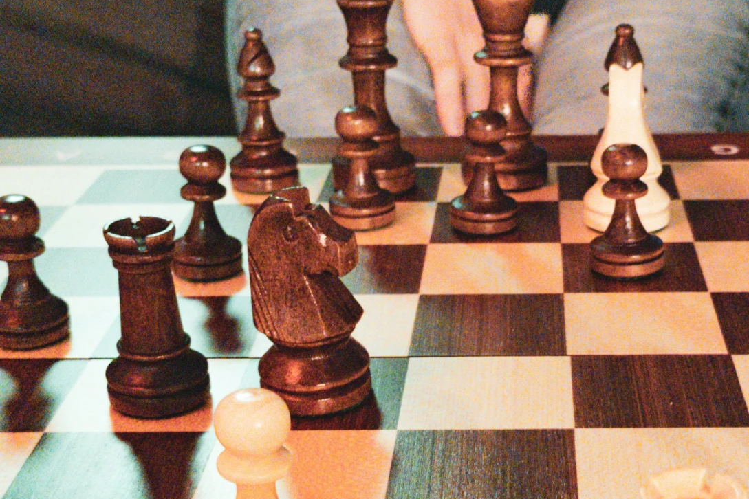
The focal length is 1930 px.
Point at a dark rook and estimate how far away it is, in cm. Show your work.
Pixel: (150, 326)
Edges: (136, 217), (162, 418)
Size in pixels = √((162 − 136)² + (418 − 217)²) = 203 px
True size ≈ 5.1 cm
Depth = focal length × true size ÷ size in pixels = 1930 × 5.1 ÷ 203 = 48.5 cm
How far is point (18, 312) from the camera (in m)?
0.52
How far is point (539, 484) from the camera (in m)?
0.44
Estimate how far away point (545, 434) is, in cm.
46.4
